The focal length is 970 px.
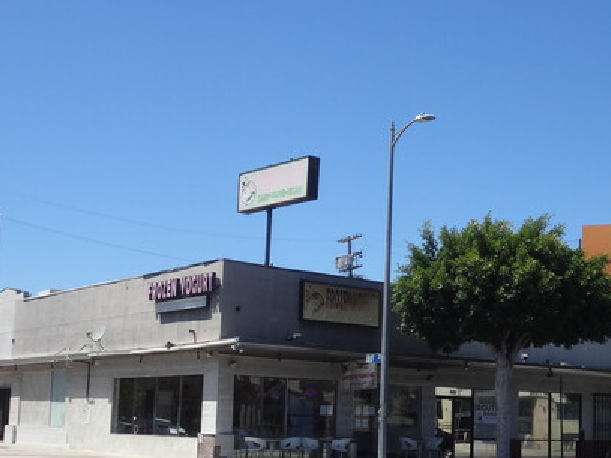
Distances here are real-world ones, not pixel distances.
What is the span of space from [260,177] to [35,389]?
12387 millimetres

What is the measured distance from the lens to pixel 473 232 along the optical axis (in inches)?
1062

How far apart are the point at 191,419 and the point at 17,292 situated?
47.8 feet

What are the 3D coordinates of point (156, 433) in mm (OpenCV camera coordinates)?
(-4510, 6229, 29837)

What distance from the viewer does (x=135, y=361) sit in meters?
31.3

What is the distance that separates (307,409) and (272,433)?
1.42 m

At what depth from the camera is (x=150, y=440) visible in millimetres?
29823

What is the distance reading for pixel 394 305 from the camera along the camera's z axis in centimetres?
2825

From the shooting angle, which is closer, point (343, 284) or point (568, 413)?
point (343, 284)

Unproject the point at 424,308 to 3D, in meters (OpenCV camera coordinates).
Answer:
(3.29, 2.21, 26.75)

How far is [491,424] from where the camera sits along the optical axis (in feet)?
107

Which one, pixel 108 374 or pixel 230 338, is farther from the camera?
pixel 108 374

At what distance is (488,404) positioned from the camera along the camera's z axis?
3255cm

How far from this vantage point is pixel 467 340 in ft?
89.0

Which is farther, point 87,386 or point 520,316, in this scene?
point 87,386

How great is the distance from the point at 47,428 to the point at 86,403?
3.39m

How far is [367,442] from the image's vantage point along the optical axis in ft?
98.4

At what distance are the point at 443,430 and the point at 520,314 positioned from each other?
23.9ft

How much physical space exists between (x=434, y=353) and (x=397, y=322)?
1.58 meters

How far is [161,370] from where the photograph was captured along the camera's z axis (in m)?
30.0

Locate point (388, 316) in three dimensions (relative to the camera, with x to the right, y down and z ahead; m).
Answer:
(2.25, 2.38, 26.43)
